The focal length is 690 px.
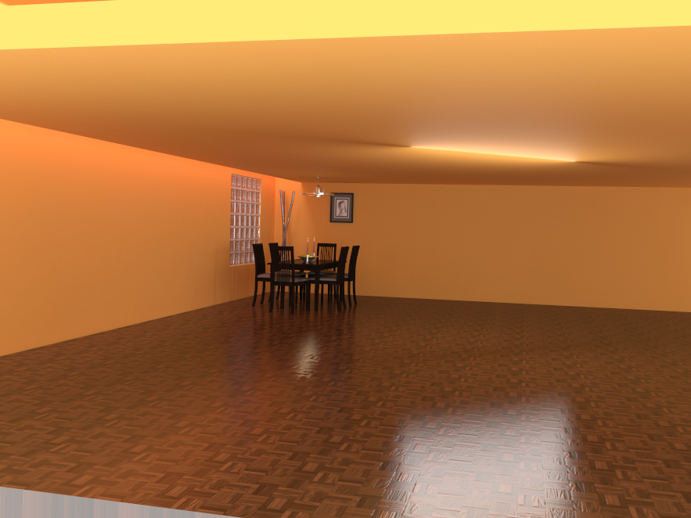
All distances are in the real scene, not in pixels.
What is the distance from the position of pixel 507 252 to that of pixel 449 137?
5457 mm

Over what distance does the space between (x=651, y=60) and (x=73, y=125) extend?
12.7ft

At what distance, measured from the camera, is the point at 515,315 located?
860cm

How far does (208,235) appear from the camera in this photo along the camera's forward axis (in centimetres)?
871

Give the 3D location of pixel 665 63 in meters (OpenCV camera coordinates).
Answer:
(1.21, -0.74, 2.58)

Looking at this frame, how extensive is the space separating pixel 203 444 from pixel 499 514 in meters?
1.47

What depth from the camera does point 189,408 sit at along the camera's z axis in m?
4.01

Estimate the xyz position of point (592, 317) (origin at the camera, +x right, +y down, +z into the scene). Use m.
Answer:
(3.09, 0.73, 8.62)

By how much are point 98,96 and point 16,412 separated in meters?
1.77

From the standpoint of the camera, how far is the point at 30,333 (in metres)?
5.68

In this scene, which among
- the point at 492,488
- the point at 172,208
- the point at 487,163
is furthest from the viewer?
the point at 172,208

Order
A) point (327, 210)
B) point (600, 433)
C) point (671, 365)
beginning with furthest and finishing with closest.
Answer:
point (327, 210)
point (671, 365)
point (600, 433)

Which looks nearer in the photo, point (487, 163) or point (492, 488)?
point (492, 488)

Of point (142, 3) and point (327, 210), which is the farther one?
point (327, 210)

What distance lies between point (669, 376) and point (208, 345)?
12.2ft

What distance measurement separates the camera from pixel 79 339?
243 inches

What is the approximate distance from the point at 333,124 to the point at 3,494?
9.06 feet

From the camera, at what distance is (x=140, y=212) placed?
7.18 meters

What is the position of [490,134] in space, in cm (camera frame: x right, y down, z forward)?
(98, -85, 467)

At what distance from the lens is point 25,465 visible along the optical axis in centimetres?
303

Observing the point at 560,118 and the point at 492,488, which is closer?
the point at 492,488

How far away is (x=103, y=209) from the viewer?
656 cm

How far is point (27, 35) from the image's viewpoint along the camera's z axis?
106 inches
